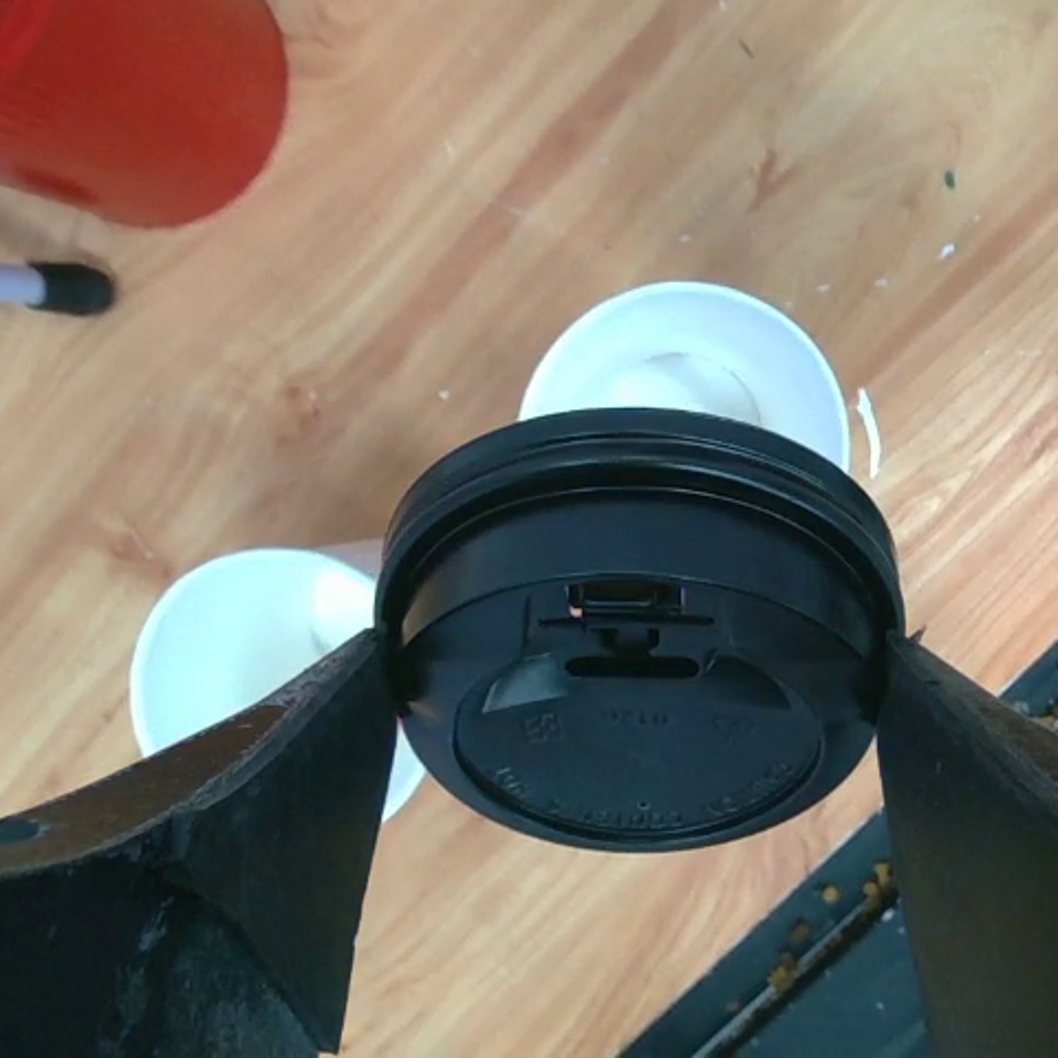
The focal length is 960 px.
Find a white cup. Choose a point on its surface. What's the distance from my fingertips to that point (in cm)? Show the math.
Where the fingertips would meet: at (640, 650), depth ≈ 14.9 cm
White cup: at (682, 347), depth ≈ 26.8 cm
Forward = object depth - fingertip depth = 26.8 - 14.9 = 11.9 cm
Right of the fingertips ≈ 1.0 cm
Down from the fingertips ≈ -7.1 cm
Total distance = √(forward² + right² + down²) = √(11.9² + 1.0² + (-7.1)²) = 13.9 cm
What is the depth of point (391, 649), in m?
0.138
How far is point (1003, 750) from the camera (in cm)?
9.8
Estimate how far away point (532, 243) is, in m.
0.354
